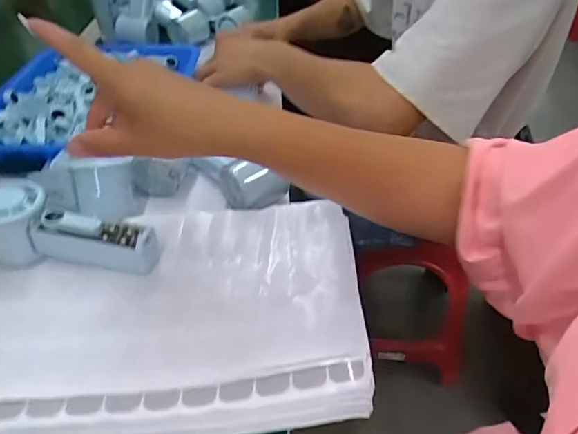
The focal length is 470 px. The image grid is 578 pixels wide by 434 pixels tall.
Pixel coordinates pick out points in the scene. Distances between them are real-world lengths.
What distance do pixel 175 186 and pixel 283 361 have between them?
273 millimetres

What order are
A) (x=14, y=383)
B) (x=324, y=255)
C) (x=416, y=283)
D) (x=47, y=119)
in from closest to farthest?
(x=14, y=383), (x=324, y=255), (x=47, y=119), (x=416, y=283)

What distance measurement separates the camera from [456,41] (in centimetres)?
43.6

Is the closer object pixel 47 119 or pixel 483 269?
pixel 483 269

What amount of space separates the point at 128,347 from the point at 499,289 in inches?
11.60

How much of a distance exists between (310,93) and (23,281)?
0.331m

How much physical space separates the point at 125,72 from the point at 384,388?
86.5cm

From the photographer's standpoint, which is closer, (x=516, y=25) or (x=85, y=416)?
(x=85, y=416)

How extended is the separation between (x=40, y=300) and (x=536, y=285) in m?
0.381

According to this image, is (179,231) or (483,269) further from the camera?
(179,231)

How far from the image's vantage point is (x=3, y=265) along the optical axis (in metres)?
0.438

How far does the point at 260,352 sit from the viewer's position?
1.165 feet

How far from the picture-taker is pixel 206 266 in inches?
17.57

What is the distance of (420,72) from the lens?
1.482 ft

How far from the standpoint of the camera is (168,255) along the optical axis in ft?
1.493

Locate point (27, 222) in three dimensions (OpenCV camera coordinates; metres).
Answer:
(-0.221, 0.005, 0.418)

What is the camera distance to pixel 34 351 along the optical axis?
370 millimetres

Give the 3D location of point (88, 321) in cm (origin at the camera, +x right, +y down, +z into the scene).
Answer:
(-16.1, 8.4, 39.3)

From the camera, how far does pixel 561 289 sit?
0.890ft

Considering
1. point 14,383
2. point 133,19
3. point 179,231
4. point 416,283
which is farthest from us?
point 416,283

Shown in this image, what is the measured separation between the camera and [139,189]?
548mm

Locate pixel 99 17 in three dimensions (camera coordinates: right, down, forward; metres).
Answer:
(-0.350, -0.371, 0.906)

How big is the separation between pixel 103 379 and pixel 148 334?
46 mm
